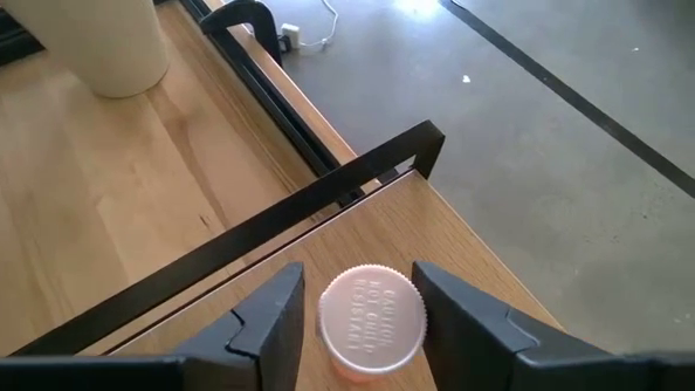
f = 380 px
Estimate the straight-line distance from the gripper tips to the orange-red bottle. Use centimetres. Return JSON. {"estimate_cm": 2.2}
